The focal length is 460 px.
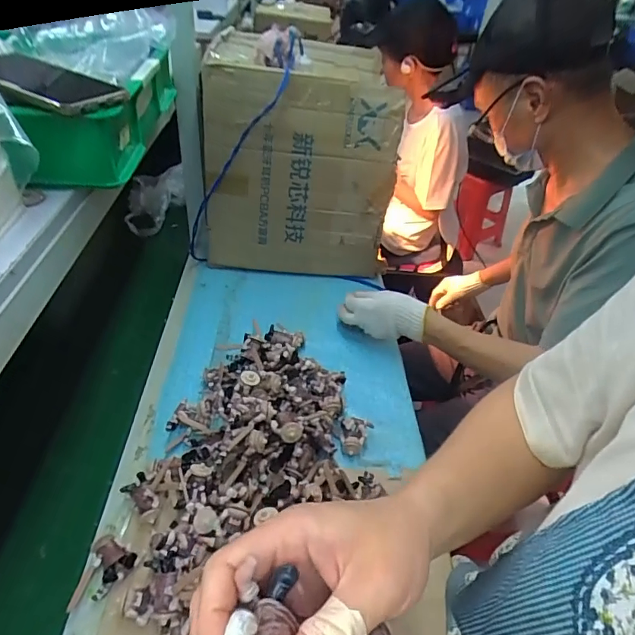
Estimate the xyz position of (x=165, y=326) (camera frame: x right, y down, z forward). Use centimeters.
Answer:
(-29.3, 1.8, 88.5)

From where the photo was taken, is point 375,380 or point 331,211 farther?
point 331,211

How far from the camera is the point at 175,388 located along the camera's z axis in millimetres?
766

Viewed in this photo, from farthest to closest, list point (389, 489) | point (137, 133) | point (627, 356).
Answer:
point (389, 489), point (137, 133), point (627, 356)

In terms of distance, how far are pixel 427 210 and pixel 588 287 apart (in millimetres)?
798

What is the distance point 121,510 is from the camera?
0.59 metres

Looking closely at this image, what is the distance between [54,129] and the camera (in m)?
0.41

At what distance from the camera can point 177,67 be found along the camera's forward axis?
2.579 ft

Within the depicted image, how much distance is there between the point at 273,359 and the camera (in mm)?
729

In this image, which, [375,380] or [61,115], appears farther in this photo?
[375,380]

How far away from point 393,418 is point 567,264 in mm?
372

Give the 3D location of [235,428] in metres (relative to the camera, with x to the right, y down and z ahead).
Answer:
(-0.110, 0.148, 0.609)

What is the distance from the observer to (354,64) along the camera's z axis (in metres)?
1.09

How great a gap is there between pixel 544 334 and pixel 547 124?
1.063ft

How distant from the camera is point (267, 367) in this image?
2.387ft

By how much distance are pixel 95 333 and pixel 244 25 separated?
1.72 meters

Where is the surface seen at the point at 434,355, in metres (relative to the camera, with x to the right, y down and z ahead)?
(0.275, 0.090, 1.079)

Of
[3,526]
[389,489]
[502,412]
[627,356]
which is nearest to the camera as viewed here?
[627,356]

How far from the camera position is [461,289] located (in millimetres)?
1260

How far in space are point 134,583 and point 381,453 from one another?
364mm

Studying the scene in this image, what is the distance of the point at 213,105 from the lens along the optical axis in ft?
2.53

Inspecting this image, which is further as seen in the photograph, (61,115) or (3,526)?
(3,526)

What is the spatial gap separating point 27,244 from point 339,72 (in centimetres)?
90.3
